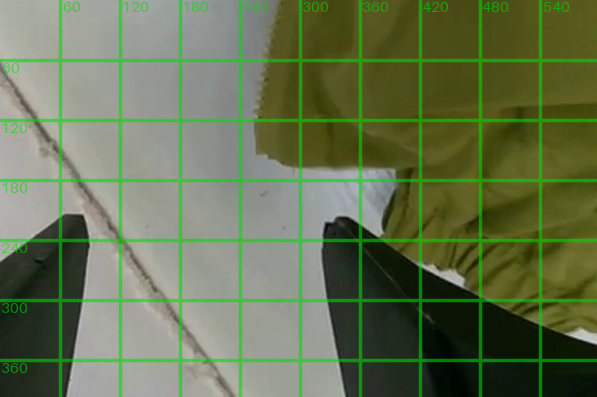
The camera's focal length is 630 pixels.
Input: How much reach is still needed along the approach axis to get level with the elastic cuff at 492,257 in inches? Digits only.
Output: 0.9
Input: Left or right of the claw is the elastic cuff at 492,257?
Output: right
